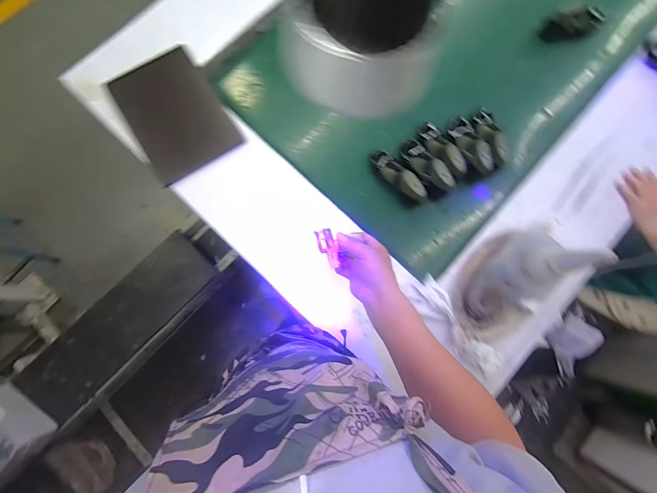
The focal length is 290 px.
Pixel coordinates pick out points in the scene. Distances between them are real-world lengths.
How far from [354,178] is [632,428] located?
133.7cm

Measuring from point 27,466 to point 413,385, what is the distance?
154.1 cm

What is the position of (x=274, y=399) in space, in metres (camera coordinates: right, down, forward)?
(-0.053, 0.151, 0.285)

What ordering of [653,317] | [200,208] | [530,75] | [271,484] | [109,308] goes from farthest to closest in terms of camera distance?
[109,308] → [530,75] → [653,317] → [200,208] → [271,484]

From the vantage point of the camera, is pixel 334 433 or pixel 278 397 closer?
pixel 334 433

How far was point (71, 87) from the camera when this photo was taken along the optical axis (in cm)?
78.0

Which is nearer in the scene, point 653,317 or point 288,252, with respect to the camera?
point 288,252

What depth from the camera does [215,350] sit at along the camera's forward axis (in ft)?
4.59

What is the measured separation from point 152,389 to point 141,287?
52.5 cm

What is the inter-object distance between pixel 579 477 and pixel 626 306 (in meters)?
0.96

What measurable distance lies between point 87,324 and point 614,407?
2.02m

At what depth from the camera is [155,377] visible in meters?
1.33

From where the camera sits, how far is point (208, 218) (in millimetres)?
677

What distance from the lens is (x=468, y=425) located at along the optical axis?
0.37m

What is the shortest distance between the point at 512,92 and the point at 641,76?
0.30 meters

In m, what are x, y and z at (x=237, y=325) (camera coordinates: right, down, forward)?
(-0.445, 0.386, 1.420)

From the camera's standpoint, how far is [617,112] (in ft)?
2.53

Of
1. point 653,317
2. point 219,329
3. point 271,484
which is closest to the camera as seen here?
point 271,484

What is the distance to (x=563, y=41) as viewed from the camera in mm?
873

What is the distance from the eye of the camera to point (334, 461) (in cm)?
20.7

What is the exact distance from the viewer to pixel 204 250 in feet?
4.02

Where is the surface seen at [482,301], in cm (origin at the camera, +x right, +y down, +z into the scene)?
(34.4, 12.4, 64.6)

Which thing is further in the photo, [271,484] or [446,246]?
[446,246]
